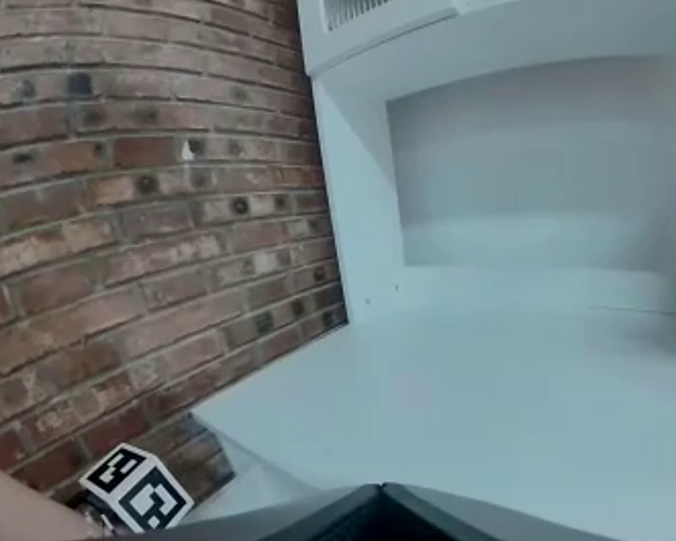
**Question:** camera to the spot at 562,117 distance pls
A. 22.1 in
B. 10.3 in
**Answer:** A.

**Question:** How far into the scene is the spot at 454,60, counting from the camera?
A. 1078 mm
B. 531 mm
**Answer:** B.

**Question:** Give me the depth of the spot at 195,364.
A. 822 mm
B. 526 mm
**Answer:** B.

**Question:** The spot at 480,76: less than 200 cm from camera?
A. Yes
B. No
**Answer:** A.

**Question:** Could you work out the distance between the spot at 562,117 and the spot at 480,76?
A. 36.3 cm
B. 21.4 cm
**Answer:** B.

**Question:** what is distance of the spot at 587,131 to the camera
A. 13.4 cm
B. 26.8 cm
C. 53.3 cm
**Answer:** C.

